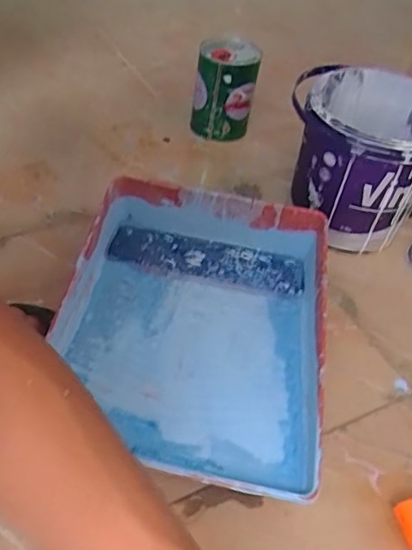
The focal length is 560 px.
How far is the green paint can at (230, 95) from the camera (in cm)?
95.2
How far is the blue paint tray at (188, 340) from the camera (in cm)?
62.8
